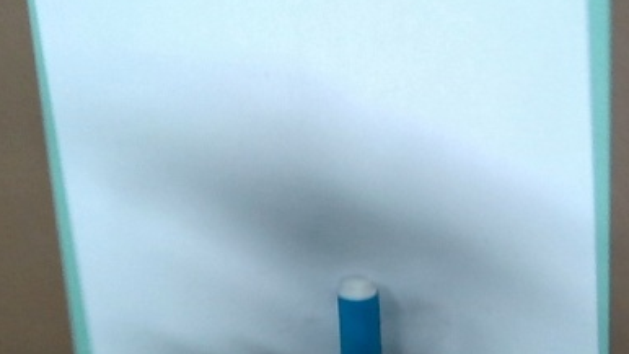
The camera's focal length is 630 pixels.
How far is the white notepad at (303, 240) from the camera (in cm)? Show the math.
Physical size: about 22.1 cm
Edge pixels: (64, 259), (608, 216)
Size in the image = sqrt((608 - 64)^2 + (259 - 216)^2) = 546 px
Depth = focal length * physical size / size in the image = 630 * 22.1 / 546 = 25.5 cm
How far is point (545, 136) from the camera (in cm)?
24.5
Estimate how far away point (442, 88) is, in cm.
24.3
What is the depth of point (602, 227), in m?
0.251
